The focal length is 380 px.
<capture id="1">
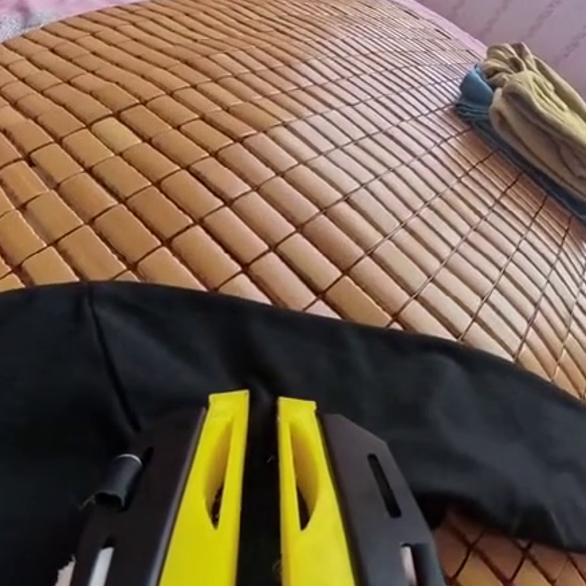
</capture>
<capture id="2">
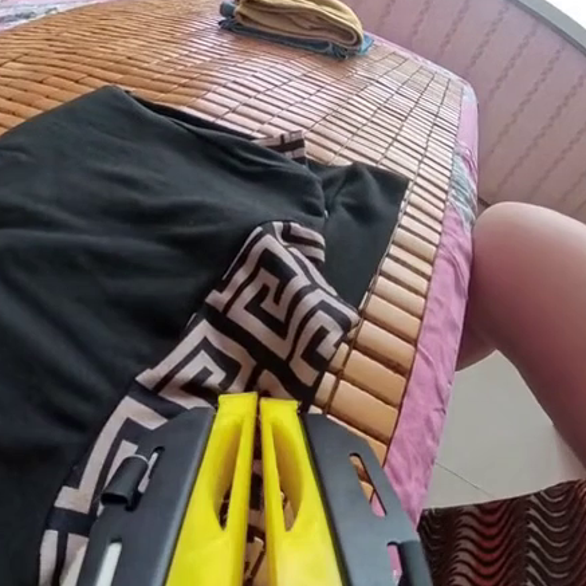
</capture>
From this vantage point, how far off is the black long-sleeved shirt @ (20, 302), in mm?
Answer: roughly 186 mm
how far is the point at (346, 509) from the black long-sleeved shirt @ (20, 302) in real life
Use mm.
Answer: roughly 209 mm
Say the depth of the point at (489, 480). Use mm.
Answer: roughly 866 mm
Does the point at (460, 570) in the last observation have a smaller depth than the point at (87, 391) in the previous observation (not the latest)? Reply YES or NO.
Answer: NO
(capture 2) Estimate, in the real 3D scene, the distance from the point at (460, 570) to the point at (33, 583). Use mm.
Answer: roughly 393 mm
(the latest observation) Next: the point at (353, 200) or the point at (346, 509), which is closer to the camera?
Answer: the point at (346, 509)
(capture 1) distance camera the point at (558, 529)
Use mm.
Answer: roughly 171 mm
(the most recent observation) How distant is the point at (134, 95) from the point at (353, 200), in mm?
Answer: roughly 264 mm
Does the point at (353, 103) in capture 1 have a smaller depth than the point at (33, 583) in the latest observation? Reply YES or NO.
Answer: NO
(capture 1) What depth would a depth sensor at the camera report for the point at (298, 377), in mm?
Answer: roughly 182 mm
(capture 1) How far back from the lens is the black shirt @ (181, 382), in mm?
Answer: roughly 162 mm
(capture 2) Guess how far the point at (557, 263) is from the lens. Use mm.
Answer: roughly 345 mm
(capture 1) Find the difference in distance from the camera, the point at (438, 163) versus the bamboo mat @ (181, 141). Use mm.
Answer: roughly 93 mm
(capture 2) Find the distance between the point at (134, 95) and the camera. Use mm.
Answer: roughly 377 mm
